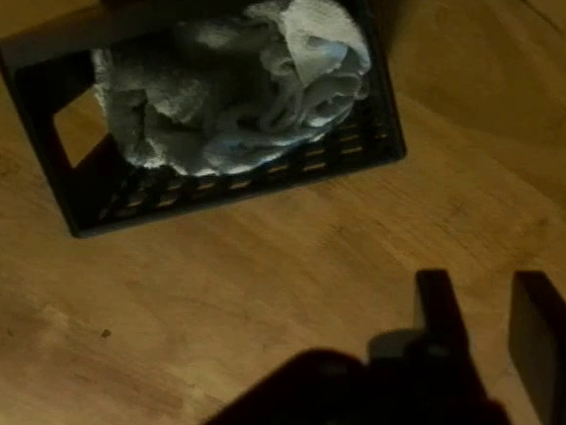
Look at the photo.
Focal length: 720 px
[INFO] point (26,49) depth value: 29.4 centimetres
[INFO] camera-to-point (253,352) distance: 46.9 centimetres
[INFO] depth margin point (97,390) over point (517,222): 6.7 centimetres
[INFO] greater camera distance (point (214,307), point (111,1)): point (214,307)
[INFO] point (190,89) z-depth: 35.0 centimetres
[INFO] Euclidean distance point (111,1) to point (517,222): 25.6 centimetres
